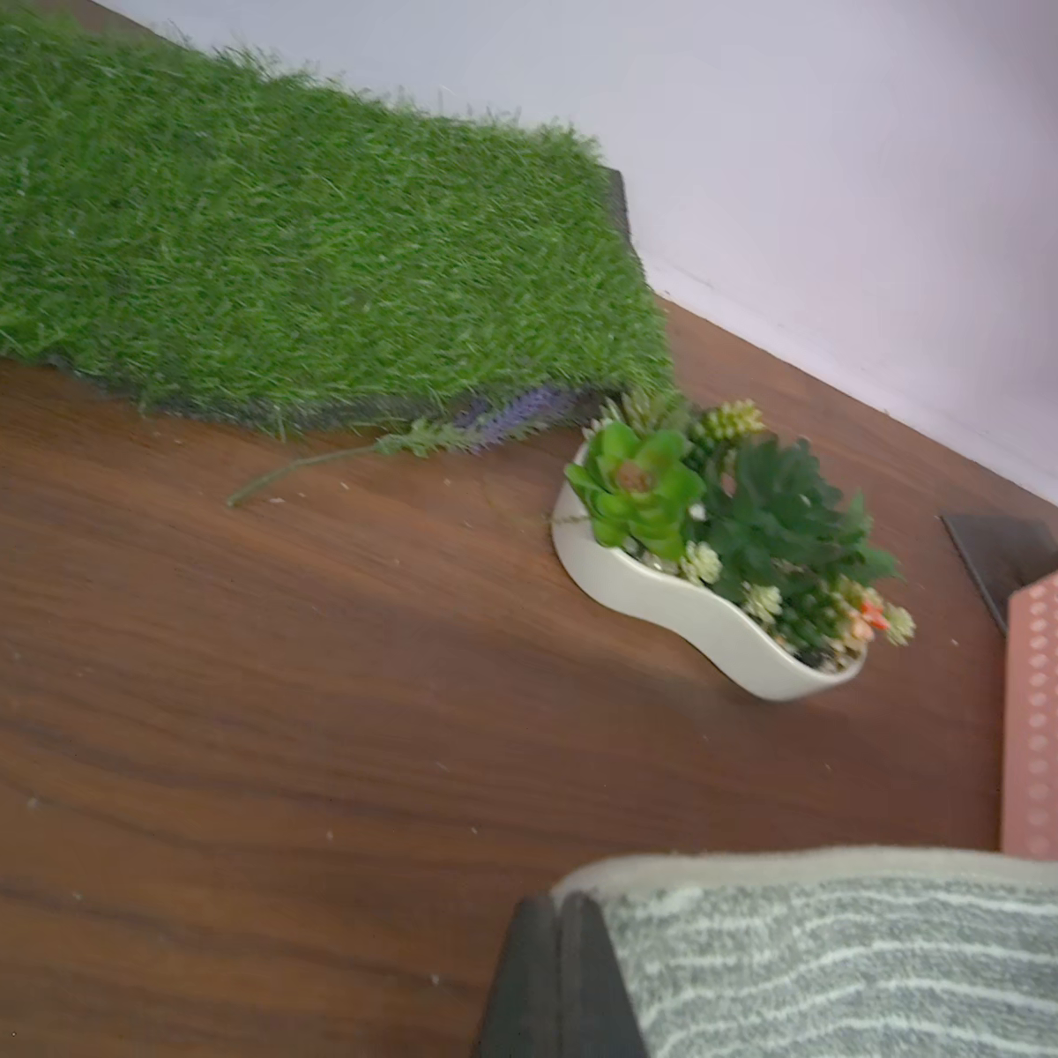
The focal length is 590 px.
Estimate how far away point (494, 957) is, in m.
0.20
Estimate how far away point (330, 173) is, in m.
0.29
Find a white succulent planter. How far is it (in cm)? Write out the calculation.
Position in the image: (625, 585)
Endpoints: (553, 528), (833, 686)
Size in the image = √((833 − 553)² + (686 − 528)²) = 322 px
Actual size ≈ 14.2 cm
Distance = focal length × actual size ÷ size in the image = 590 × 14.2 ÷ 322 = 26.0 cm
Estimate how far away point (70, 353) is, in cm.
21.6
